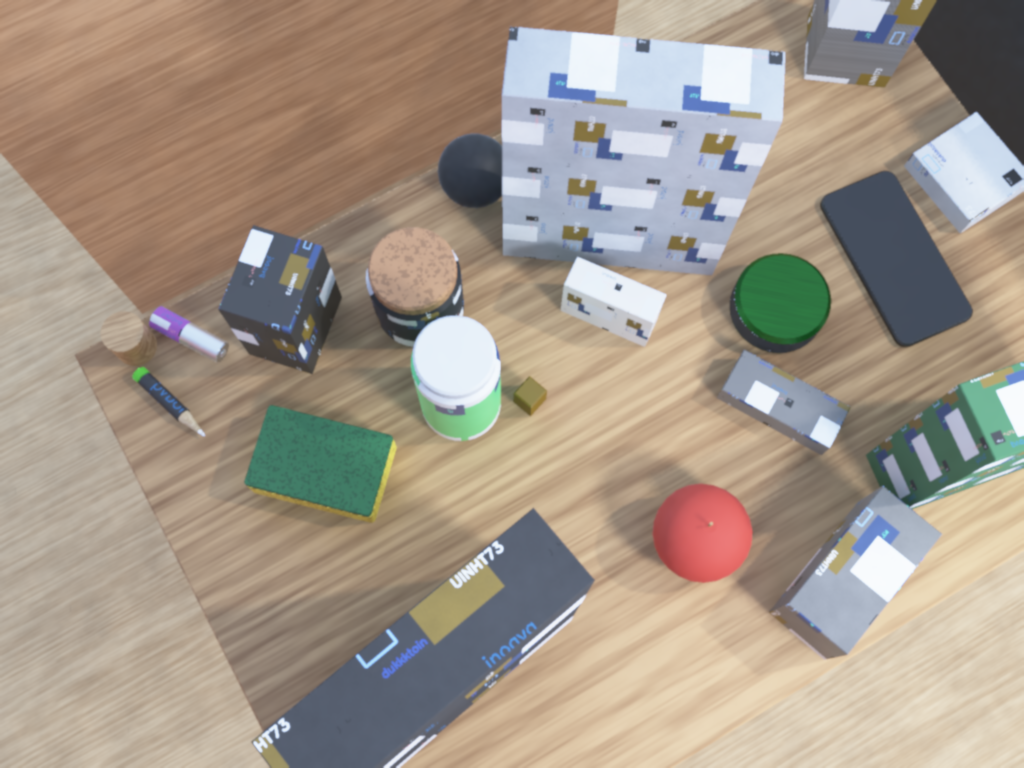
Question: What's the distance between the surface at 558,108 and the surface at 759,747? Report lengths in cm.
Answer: 118.2

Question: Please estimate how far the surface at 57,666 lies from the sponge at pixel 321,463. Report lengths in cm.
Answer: 95.4

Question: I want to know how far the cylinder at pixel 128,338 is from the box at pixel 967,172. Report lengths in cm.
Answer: 76.2

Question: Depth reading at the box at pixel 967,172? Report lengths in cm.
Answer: 109.8

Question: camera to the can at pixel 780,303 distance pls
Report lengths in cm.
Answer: 105.5

